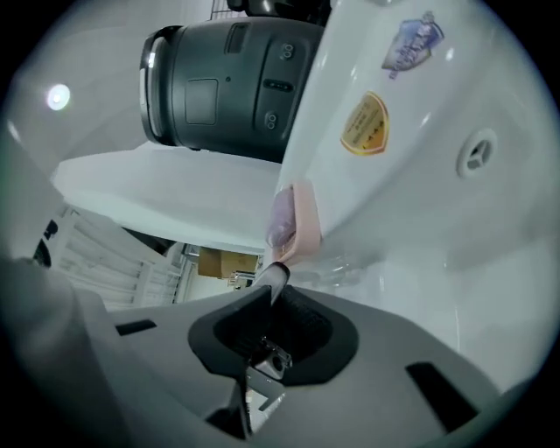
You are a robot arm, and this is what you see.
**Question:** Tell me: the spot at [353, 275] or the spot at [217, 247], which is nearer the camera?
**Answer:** The spot at [353, 275]

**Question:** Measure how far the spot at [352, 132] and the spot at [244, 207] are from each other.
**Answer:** Approx. 0.285 metres

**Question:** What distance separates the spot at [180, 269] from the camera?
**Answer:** Approx. 2.862 metres

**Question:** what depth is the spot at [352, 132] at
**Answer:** Approx. 0.076 metres

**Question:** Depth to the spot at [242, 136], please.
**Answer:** Approx. 0.419 metres

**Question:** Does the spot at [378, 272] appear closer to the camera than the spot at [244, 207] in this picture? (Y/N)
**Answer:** Y

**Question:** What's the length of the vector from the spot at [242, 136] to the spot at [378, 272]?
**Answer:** Approx. 0.529 metres

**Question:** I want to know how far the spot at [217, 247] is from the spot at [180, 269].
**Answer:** Approx. 2.724 metres

